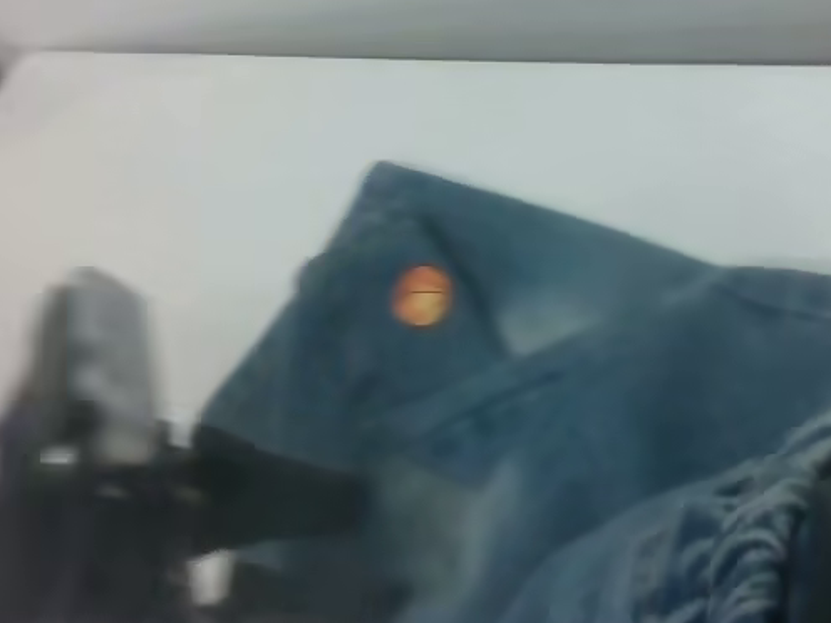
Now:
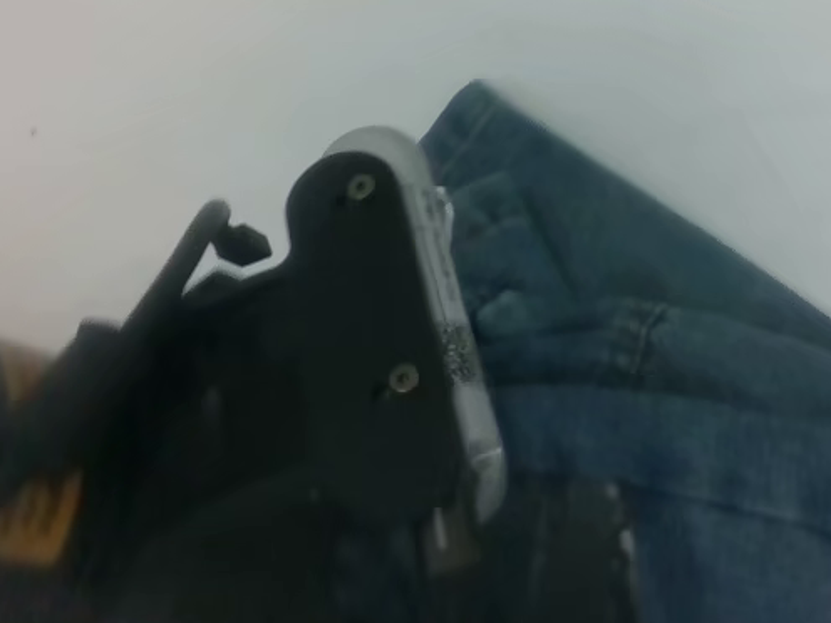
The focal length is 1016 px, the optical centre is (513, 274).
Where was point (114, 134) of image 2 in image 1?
[181, 285]
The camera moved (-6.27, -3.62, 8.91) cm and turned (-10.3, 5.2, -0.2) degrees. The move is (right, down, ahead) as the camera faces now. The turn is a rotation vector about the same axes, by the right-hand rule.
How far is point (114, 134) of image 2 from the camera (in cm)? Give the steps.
Match in image 1: (181, 285)
Lens distortion: small
Corrected for the turn = (181, 285) rotated by (10.3, -5.2, 0.2) degrees = (70, 96)
Parallax in x = 70 − 114 = -44 px
Pixels from centre = 70 − 513 = -443 px
Depth = (focal length × move right − pixels from centre × move ahead) / parallax = (1016 × (-6.27) − (-443) × 8.91) / (-44) = (-6370.32 − (-3947.13)) / (-44) = -2423.19 / (-44) = 55.1 cm
